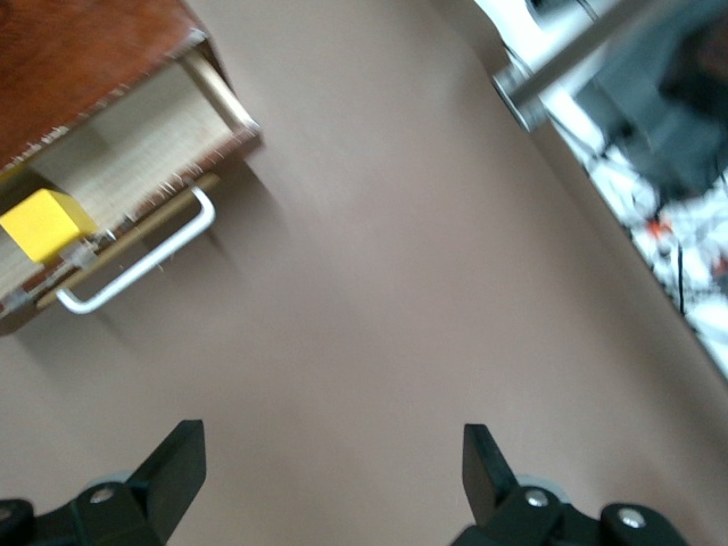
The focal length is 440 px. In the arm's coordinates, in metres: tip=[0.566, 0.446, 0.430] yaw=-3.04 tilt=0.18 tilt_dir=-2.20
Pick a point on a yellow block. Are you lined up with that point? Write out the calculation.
Yellow block: at (42, 223)
Spot straight below the gripper: (316, 326)
Offset right in the picture ≈ -0.247 m
Offset up in the picture ≈ 0.114 m
Picture right, in the arm's axes = (cos(yaw), sin(yaw)) = (cos(-3.04), sin(-3.04)) = (-0.995, -0.101)
Picture up, in the arm's axes = (-sin(yaw), cos(yaw)) = (0.101, -0.995)
Move = offset right × picture right + offset up × picture up = -0.247 × (-0.995, -0.101) + 0.114 × (0.101, -0.995) = (0.257, -0.088) m
New position = tip + move = (0.566, 0.446) + (0.257, -0.088) = (0.823, 0.358) m
Distance to move = √(0.257² + (-0.088)²) = 0.272 m
Lined up (within 0.02 m)? 0.272 ≥ 0.02, so no
